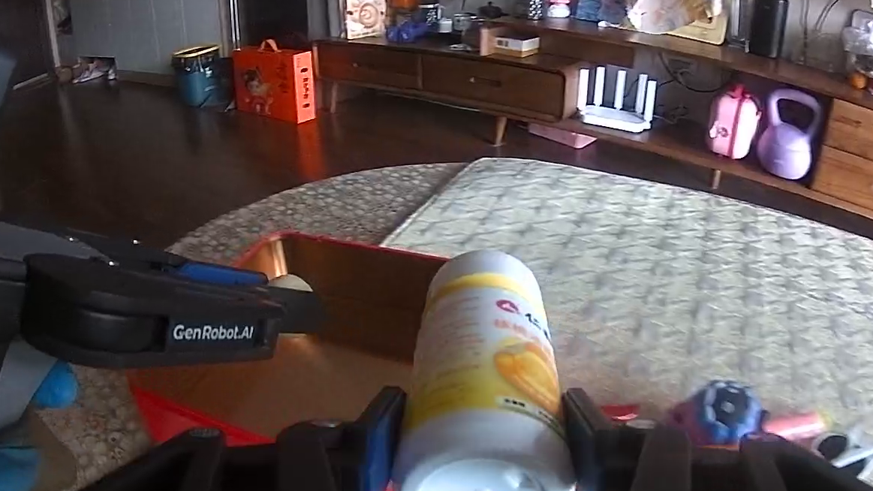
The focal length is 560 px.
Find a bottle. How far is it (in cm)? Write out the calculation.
Location: (491, 357)
Opposite edges: (404, 413), (562, 391)
Apparent span = √((562 - 404)² + (413 - 391)²) = 160 px
Physical span ≈ 3.6 cm
Depth = focal length · physical span / apparent span = 560 · 3.6 / 160 = 12.6 cm
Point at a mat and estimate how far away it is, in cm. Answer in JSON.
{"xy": [723, 267], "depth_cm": 50.1}
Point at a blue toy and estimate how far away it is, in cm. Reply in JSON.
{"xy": [720, 410], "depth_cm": 29.1}
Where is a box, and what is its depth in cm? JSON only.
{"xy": [363, 282], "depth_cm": 41.4}
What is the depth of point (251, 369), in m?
0.371
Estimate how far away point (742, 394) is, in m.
0.297
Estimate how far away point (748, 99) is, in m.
1.521
